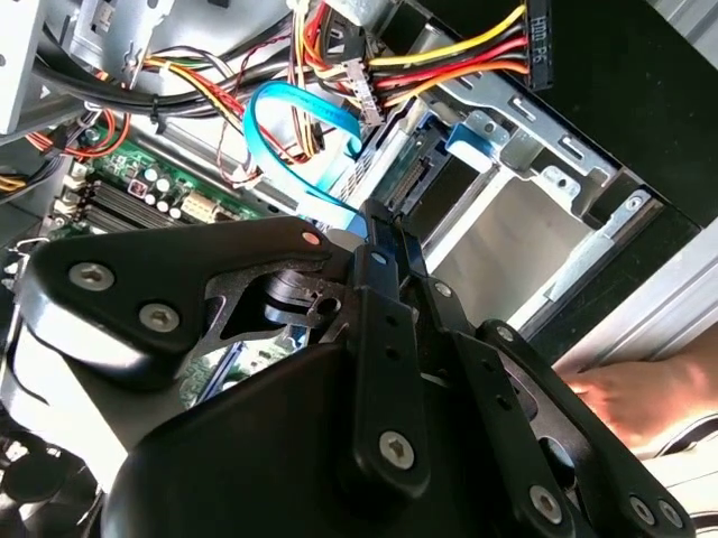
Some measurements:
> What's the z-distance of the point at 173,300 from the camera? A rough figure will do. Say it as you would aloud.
eight centimetres
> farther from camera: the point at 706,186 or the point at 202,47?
the point at 202,47
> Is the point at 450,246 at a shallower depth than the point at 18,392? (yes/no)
no
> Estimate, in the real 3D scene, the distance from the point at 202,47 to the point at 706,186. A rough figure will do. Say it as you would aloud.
twenty-seven centimetres
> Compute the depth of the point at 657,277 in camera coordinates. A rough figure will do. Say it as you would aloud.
thirty-seven centimetres
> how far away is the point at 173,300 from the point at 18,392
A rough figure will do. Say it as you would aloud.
three centimetres
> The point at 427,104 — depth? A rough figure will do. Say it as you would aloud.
sixteen centimetres
